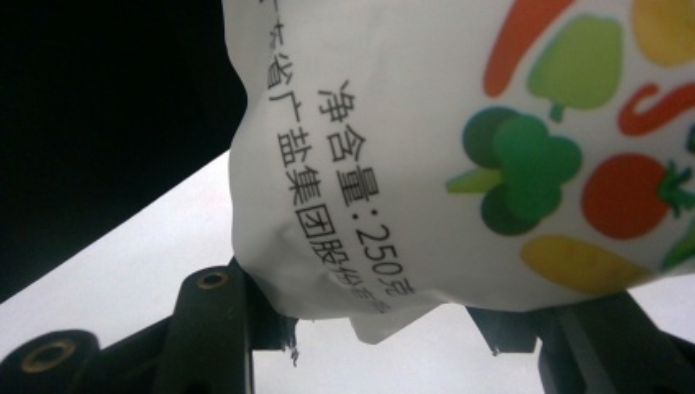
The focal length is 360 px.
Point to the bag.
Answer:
[459, 148]

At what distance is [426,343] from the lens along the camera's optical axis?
0.578ft

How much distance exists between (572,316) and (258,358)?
17.1 centimetres

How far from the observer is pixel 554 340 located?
66mm

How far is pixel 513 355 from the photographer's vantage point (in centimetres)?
16.1

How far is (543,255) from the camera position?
57 mm

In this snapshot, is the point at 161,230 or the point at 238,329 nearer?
the point at 238,329

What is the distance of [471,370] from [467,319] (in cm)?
2.8

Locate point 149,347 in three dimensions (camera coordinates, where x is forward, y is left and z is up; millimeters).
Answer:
(66, 37, -28)

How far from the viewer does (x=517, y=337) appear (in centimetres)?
7.7

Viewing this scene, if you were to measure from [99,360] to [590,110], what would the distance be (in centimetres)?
8.6

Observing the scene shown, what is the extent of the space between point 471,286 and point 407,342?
0.429ft

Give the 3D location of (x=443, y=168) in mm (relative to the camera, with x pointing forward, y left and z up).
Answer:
(54, -15, 4)

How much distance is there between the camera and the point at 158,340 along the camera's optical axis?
2.63 inches

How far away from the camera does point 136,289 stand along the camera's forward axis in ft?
0.895

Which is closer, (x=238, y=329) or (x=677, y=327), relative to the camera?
(x=238, y=329)

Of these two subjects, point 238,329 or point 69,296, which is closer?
point 238,329

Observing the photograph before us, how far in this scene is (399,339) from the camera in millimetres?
183
